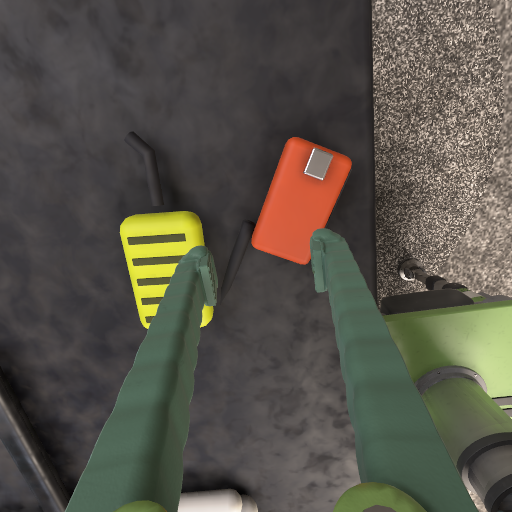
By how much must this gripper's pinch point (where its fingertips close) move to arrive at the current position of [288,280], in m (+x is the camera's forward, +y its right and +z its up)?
(0.166, 0.041, -0.030)

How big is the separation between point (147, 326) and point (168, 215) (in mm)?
155

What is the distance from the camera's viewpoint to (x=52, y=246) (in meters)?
0.389

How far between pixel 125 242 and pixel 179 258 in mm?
68

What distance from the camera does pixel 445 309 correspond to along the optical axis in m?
0.677

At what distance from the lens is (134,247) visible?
0.341m

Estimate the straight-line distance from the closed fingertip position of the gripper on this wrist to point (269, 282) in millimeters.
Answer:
172

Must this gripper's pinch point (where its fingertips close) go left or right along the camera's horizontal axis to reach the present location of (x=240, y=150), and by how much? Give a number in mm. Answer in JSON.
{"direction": "left", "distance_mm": 25}

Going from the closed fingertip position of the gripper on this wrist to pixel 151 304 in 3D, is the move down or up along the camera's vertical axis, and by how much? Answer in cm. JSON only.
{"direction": "down", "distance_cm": 5.7}

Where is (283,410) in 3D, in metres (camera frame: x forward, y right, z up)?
(0.476, 0.047, -0.262)

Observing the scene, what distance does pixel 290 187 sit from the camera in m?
0.325

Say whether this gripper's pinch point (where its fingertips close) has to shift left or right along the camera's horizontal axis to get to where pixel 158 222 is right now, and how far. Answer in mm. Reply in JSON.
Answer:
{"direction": "left", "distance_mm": 121}

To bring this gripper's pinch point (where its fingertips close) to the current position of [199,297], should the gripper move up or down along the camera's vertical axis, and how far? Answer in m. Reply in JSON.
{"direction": "down", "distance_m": 0.023}

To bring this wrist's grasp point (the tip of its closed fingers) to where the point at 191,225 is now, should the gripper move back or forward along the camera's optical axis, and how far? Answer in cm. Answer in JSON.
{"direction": "forward", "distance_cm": 10.2}

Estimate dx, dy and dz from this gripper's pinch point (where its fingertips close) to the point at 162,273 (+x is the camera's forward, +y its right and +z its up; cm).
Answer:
(11.7, -12.2, -1.7)

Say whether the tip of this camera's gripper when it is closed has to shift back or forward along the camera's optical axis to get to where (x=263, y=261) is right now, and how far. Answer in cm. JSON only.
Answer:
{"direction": "forward", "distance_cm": 15.8}

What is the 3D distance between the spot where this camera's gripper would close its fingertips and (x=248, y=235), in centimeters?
13.8

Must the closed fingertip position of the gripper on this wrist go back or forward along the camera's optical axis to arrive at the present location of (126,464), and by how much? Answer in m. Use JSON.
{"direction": "back", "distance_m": 0.166}

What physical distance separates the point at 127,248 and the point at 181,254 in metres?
0.067

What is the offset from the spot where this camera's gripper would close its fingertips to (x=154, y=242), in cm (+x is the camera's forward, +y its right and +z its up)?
(10.2, -12.7, 2.1)
